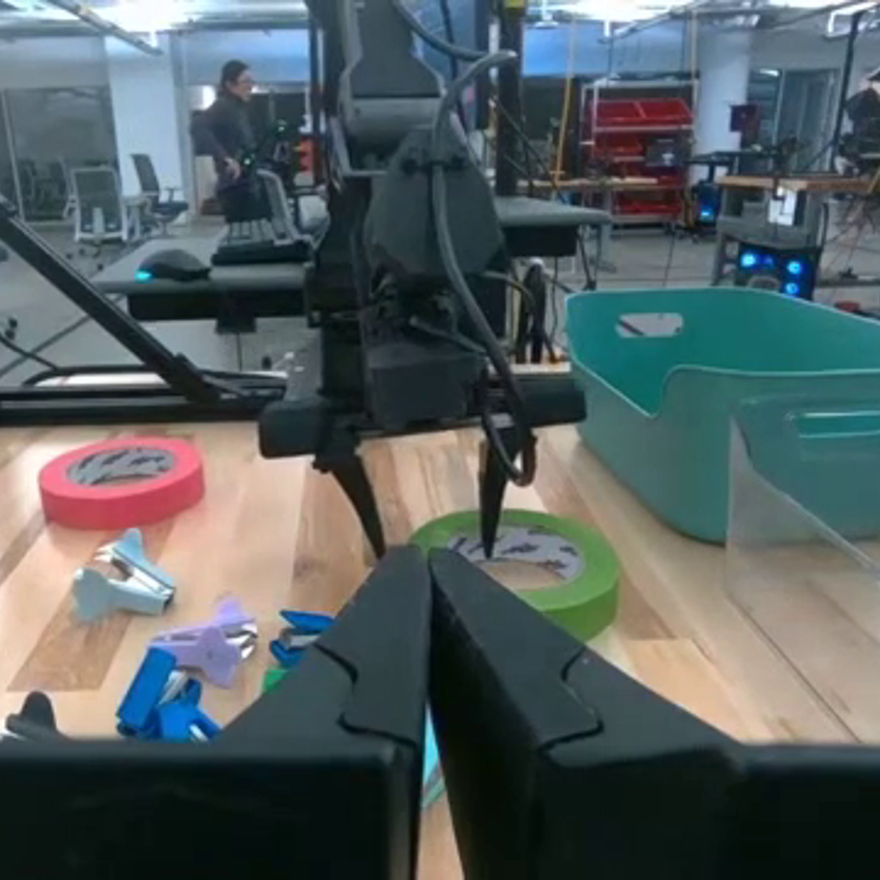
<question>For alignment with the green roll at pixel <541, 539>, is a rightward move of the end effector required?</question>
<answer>Yes</answer>
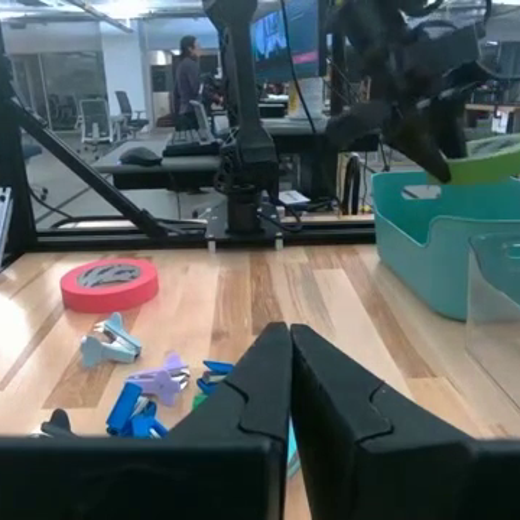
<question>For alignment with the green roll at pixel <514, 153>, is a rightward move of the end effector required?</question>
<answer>Yes</answer>
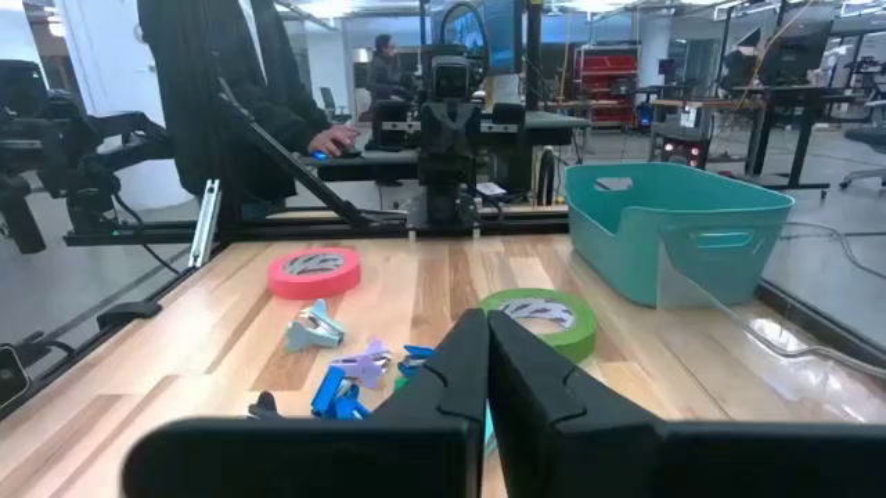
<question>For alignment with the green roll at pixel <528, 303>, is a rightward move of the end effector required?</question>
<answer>Yes</answer>
